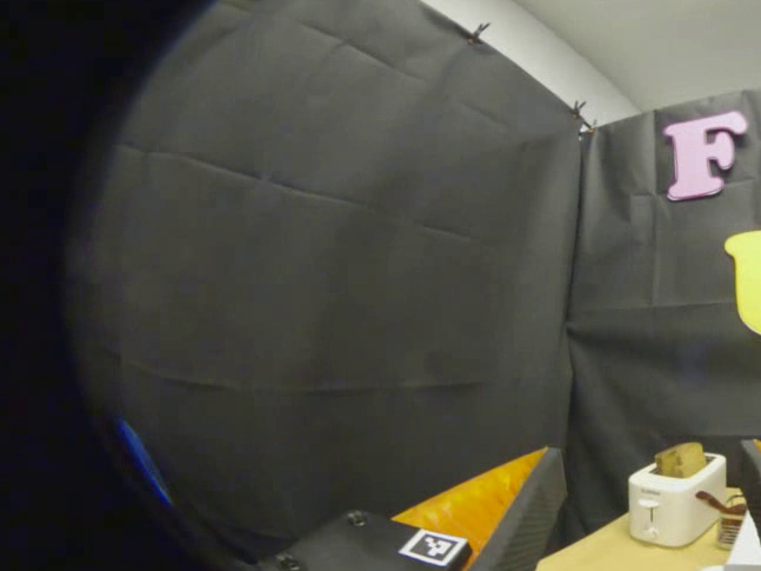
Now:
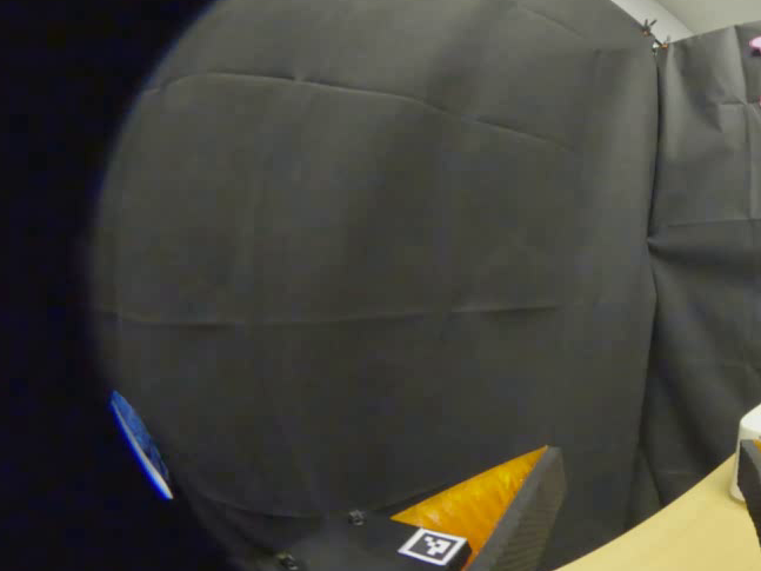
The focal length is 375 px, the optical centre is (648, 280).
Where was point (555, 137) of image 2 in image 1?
[482, 235]
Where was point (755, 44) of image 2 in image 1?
[669, 131]
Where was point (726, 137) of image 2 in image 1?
[635, 229]
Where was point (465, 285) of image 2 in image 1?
[407, 367]
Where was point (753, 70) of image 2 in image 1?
[664, 159]
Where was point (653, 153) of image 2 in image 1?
[571, 244]
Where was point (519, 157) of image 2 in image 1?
[450, 256]
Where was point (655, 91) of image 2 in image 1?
[577, 181]
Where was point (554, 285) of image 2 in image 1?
[481, 366]
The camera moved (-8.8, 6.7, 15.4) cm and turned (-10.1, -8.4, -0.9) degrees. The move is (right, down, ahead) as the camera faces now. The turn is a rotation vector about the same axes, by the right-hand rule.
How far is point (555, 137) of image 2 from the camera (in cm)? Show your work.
In image 1: (482, 235)
Lens distortion: too large to triangulate
Estimated depth: about 78.7 cm
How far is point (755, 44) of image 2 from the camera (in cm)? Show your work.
In image 1: (669, 131)
Lens distortion: too large to triangulate
Estimated depth: about 101.3 cm
